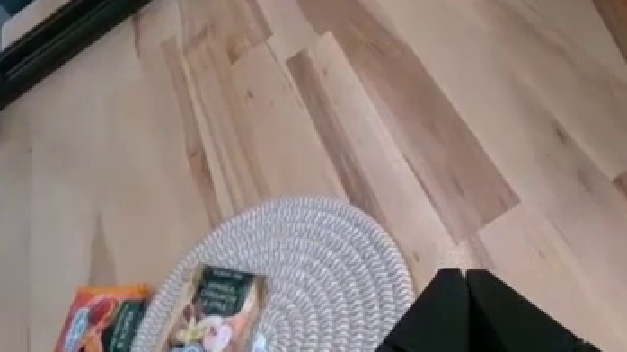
1. What is the distance between the surface at (151, 149) and the surface at (476, 237), measured point to point?
[A] 304 millimeters
[B] 182 millimeters
A
2. does the camera sit more than 900 millimeters from the surface at (408, 114)
[A] Yes
[B] No
B
3. Is the surface at (277, 245) set back farther from the camera than the surface at (618, 306)?
[A] Yes
[B] No
A
